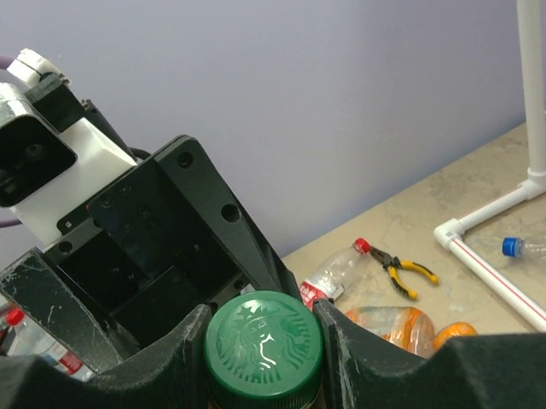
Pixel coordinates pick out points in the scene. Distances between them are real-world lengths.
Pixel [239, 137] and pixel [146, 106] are 0.181 m apart.
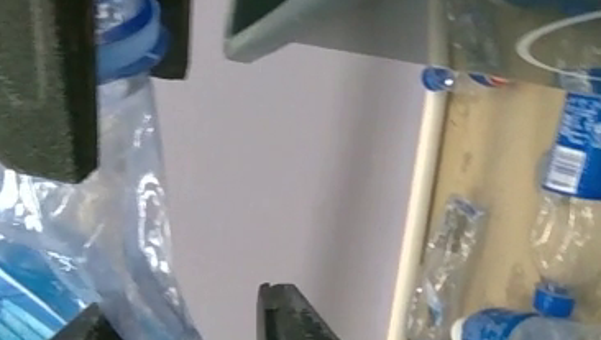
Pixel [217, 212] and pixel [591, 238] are 0.378 m apart.
